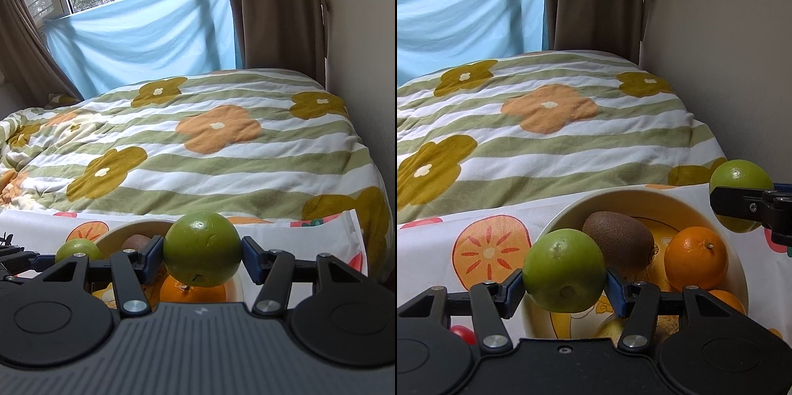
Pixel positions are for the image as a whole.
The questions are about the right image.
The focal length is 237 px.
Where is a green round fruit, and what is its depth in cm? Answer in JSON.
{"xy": [565, 271], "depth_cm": 11.8}
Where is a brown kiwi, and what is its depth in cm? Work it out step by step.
Location: (618, 241)
Endpoints: (603, 211), (642, 270)
Size in pixels = sqrt((642 - 603)^2 + (270 - 211)^2) = 71 px
Real size ≈ 6.0 cm
Depth = focal length * real size / size in pixels = 237 * 6.0 / 71 = 20.0 cm
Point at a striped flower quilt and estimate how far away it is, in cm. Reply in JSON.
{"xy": [506, 133], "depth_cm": 58.0}
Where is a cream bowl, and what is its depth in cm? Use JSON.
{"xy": [633, 194], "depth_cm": 21.9}
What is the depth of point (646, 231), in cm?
18.9
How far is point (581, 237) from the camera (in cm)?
13.1
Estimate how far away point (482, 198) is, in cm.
47.0
